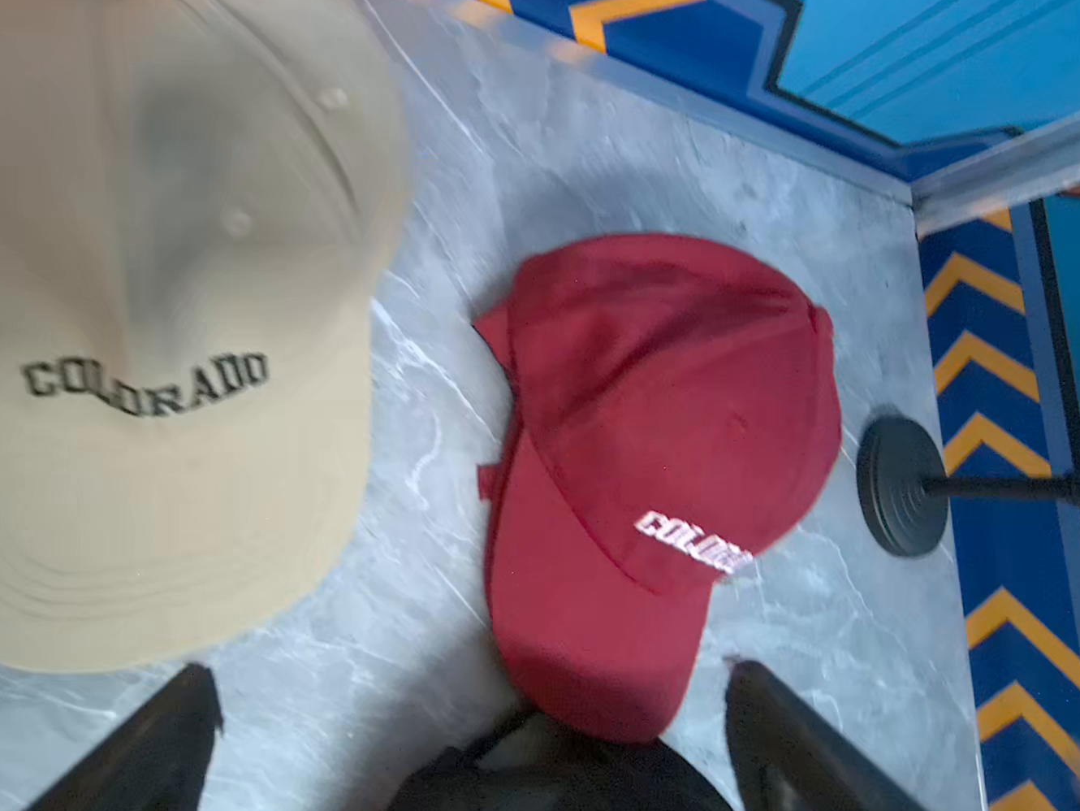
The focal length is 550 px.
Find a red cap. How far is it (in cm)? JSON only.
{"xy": [663, 350], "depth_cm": 24.3}
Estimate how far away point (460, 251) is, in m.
0.32
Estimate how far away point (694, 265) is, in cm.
27.8
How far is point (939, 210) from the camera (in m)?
0.61
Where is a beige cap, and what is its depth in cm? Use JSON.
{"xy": [73, 131], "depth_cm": 12.7}
